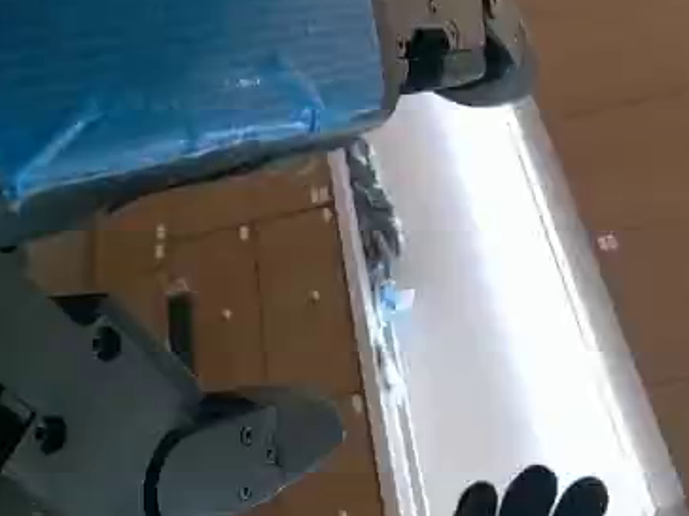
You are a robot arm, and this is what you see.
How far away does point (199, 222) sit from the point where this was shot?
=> 2.5 metres.
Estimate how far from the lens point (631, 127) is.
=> 2.5 metres.
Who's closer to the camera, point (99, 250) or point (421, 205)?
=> Point (99, 250).
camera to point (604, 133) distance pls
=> 2.5 metres.
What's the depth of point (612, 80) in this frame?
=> 2.7 metres.
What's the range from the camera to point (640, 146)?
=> 2.4 metres.
